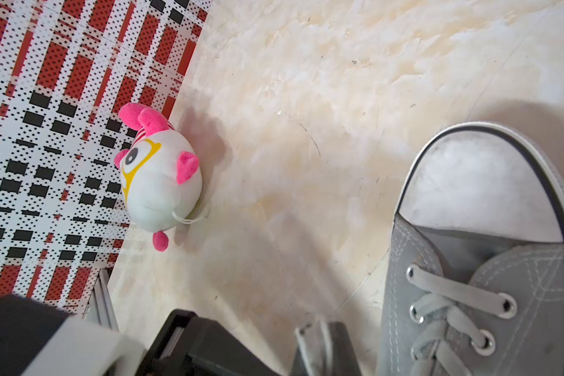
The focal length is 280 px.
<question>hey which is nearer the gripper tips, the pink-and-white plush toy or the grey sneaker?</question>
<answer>My pick is the grey sneaker.</answer>
